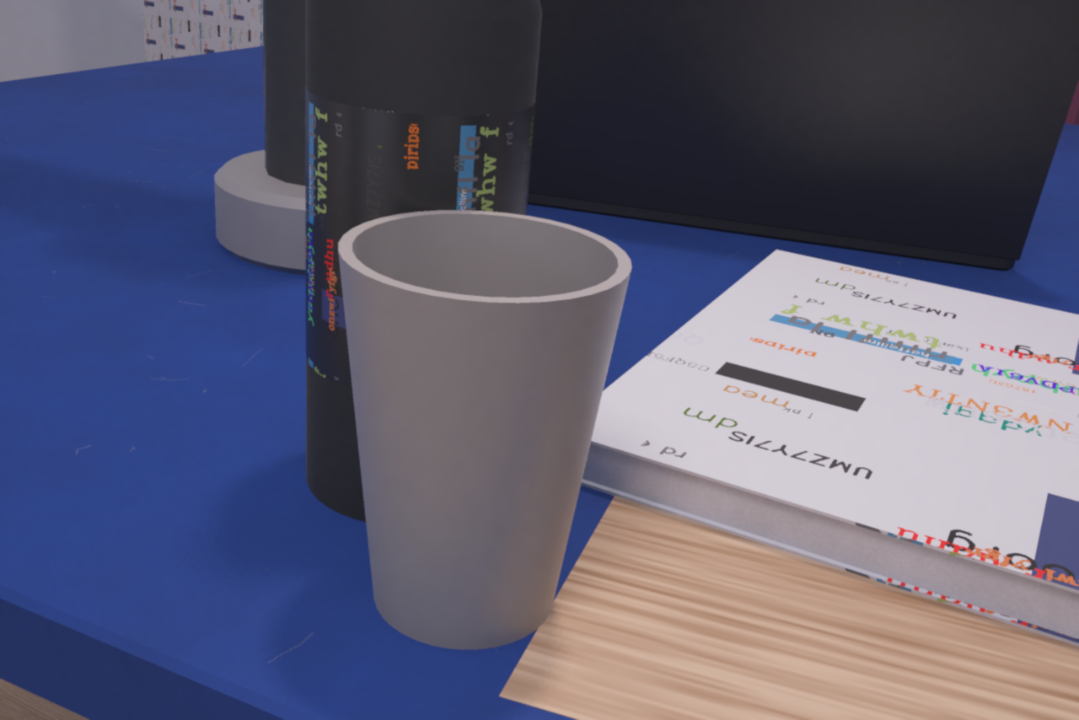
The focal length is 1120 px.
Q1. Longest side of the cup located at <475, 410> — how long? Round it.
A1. 10 centimetres.

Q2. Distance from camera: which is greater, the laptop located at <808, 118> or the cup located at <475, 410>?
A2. The laptop.

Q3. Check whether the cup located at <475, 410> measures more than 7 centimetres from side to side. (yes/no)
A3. No.

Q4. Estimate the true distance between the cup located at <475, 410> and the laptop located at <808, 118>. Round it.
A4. 39 centimetres.

